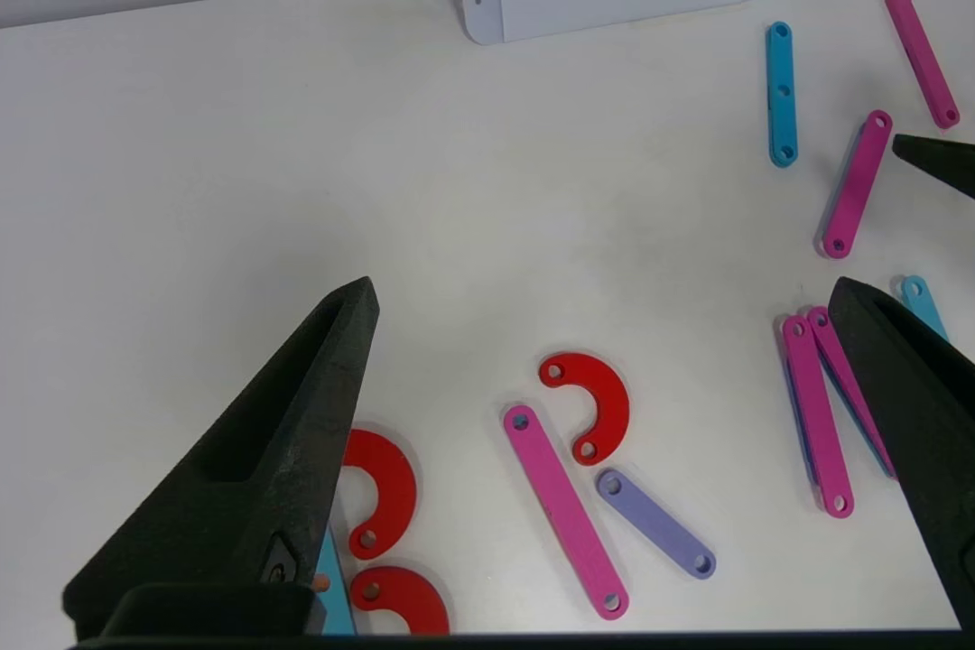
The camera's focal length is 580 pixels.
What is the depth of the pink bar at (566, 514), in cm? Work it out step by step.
Real span: about 13.2 cm
Opposite edges: (512, 407), (618, 616)
Span in pixels = sqrt((618 - 512)^2 + (616 - 407)^2) = 234 px
Depth = focal length * real span / span in pixels = 580 * 13.2 / 234 = 32.7 cm
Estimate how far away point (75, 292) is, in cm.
32.0
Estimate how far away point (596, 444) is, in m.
0.346
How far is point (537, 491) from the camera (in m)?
0.330
